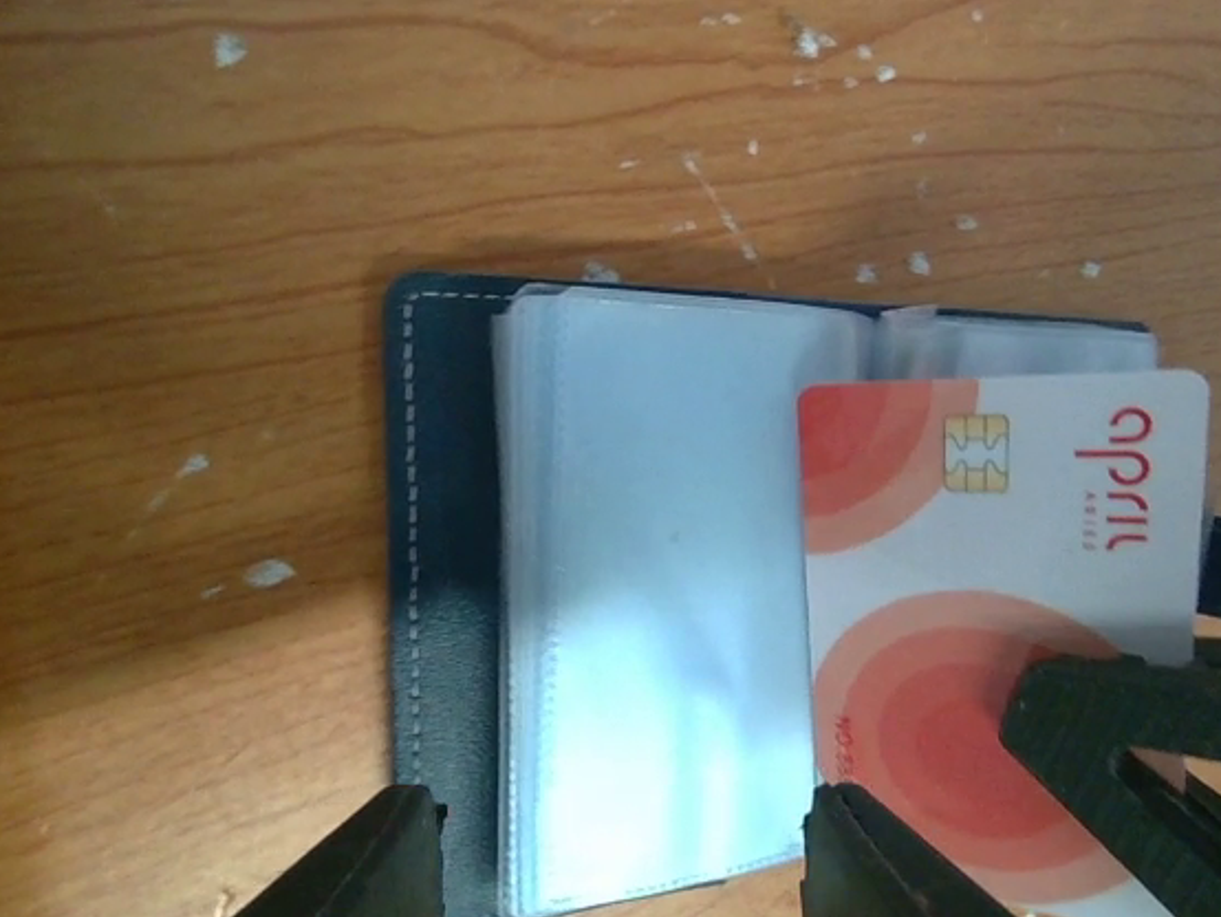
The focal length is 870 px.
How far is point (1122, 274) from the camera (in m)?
0.180
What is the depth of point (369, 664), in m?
0.131
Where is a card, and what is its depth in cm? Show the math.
Position in the image: (1003, 521)
Edges: (812, 653), (1191, 653)
Size in the image = 1191 - 812 = 379 px
Actual size ≈ 5.4 cm
Depth = focal length × actual size / size in the image = 870 × 5.4 / 379 = 12.4 cm
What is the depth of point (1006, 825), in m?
0.133
